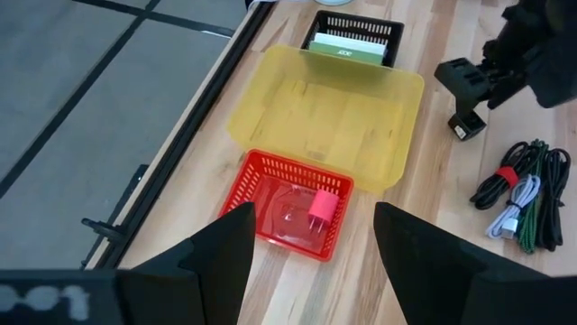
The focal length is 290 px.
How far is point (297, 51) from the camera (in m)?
0.486
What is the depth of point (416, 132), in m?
0.471
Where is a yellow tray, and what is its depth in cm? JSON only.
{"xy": [327, 109], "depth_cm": 50.4}
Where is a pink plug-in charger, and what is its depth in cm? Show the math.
Pixel: (325, 201)
Opposite edges: (317, 223), (330, 192)
Size in the image = √((330 - 317)² + (223 - 192)²) = 34 px
True size ≈ 4.6 cm
Distance = focal length × true size / size in the image = 290 × 4.6 / 34 = 39.2 cm
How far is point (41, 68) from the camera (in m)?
1.771
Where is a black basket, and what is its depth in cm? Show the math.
Pixel: (337, 23)
Opposite edges: (311, 27), (399, 45)
Size in the image = √((399 - 311)² + (45 - 27)²) = 90 px
True size ≈ 15.8 cm
Distance = focal length × true size / size in the image = 290 × 15.8 / 90 = 50.9 cm
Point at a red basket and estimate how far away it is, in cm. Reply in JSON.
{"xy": [277, 183], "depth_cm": 44.8}
